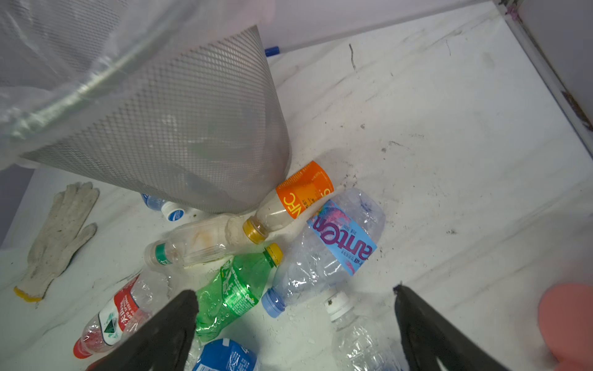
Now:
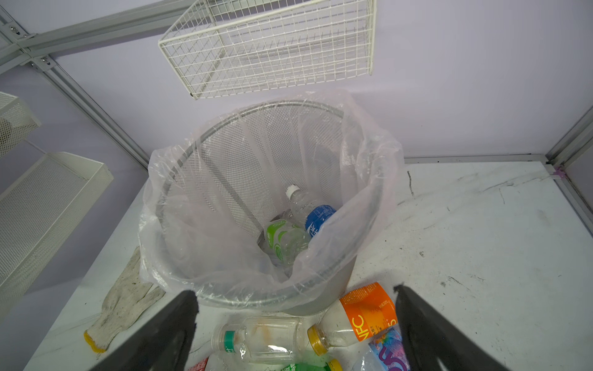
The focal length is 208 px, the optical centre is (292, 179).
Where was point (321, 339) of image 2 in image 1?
[257, 228]
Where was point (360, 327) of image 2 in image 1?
[292, 204]
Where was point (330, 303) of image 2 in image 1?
[265, 193]
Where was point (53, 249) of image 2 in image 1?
out of view
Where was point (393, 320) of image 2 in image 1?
[327, 189]
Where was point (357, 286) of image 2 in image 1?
[295, 173]
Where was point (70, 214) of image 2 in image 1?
out of view
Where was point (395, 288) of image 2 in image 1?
[335, 166]
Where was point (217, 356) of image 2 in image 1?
[151, 270]
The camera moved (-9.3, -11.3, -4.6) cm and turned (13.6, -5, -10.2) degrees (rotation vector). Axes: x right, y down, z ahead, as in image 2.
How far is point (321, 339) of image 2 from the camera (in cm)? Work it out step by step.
Same point in image 1: (257, 228)
Lens distortion: small, but non-square pixels can throw off triangulation
Estimated depth ≈ 33.7 cm
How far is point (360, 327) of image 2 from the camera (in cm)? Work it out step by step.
Same point in image 1: (292, 204)
Lens distortion: small, but non-square pixels can throw off triangulation
Estimated depth ≈ 32.2 cm
